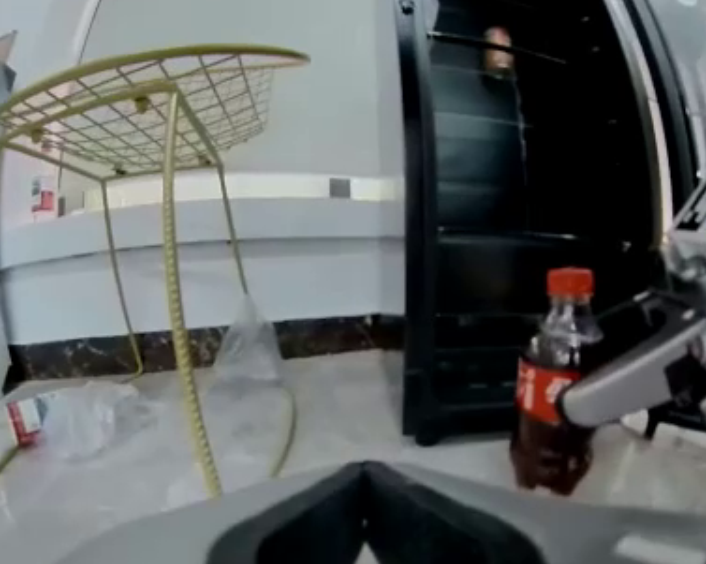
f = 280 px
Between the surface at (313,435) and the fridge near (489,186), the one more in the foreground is the surface at (313,435).
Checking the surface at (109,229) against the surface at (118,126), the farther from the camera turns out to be the surface at (118,126).
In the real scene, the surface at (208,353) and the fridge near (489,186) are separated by 72.6 centimeters, point to point.
